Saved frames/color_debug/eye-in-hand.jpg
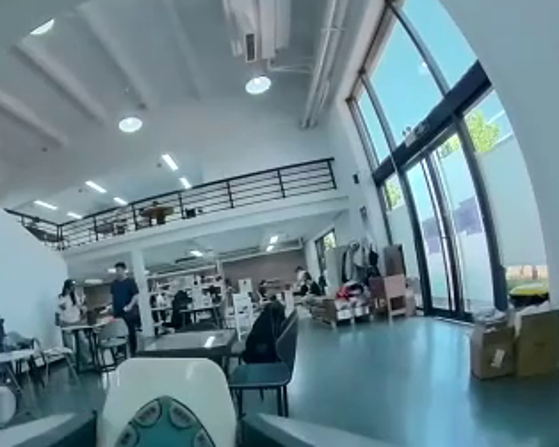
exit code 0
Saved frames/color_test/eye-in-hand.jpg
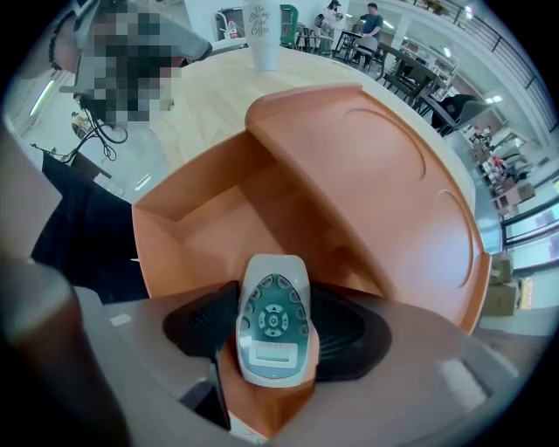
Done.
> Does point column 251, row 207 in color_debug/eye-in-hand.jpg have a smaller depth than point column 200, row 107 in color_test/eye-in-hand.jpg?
Nope.
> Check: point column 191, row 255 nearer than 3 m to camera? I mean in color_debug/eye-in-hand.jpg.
Nope.
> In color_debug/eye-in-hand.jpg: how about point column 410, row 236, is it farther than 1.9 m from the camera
Yep.
